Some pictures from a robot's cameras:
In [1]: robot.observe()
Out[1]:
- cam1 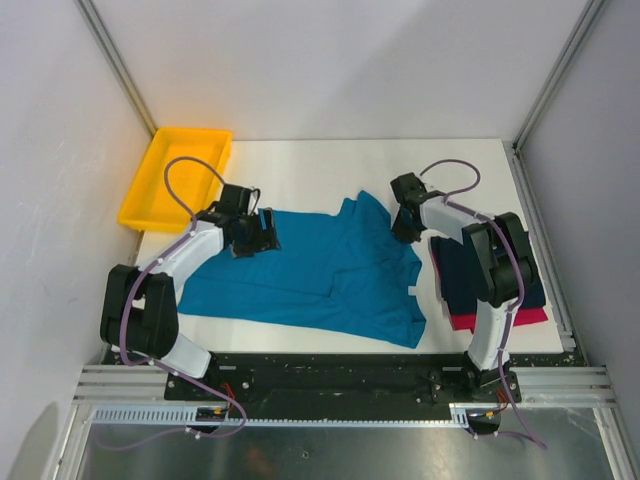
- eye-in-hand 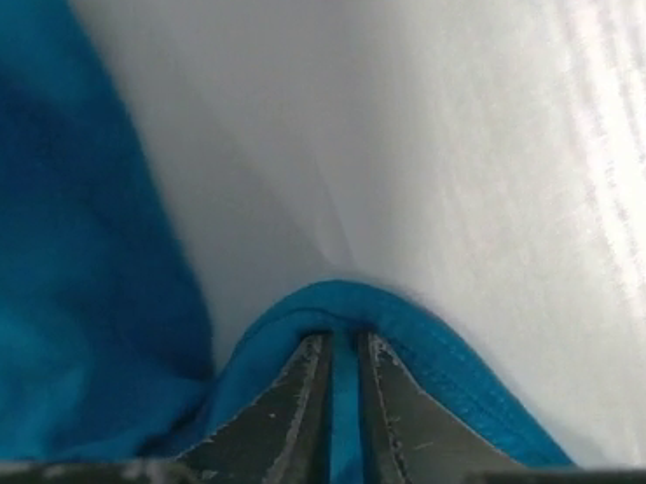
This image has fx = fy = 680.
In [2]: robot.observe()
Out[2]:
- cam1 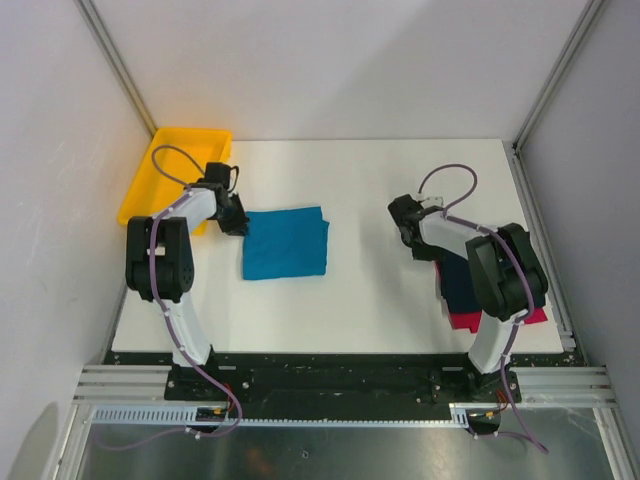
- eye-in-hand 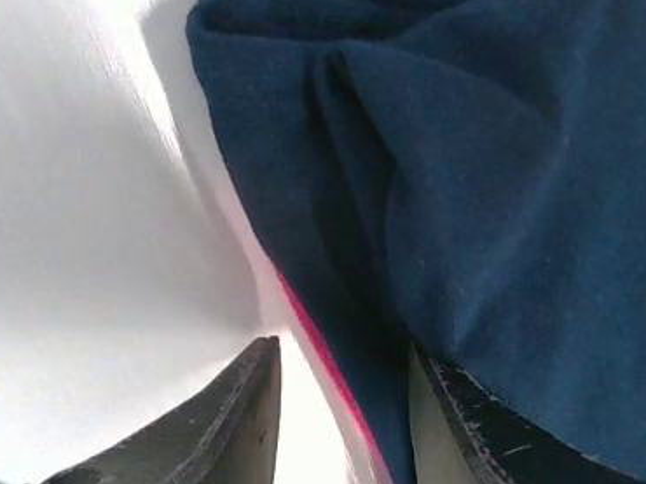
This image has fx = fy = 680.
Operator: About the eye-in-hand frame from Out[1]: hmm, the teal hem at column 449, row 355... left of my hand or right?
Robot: Right.
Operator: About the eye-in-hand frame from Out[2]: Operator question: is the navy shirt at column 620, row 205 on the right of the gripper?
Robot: Yes.
